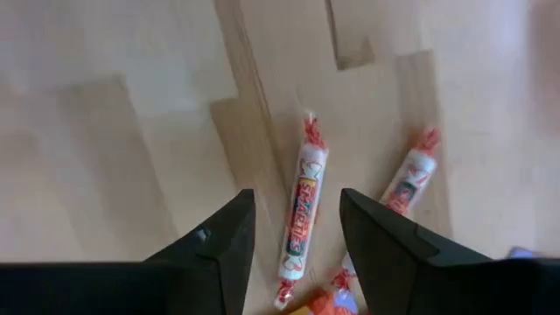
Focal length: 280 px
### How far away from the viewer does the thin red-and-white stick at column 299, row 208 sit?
I'd say 12.4 centimetres.

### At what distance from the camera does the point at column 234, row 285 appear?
7.2 centimetres, roughly.

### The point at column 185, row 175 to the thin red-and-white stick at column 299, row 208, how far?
About 5.3 centimetres apart.

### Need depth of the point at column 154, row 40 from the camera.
I'd estimate 11.4 centimetres.

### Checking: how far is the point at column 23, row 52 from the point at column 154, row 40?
I'd say 5.1 centimetres.

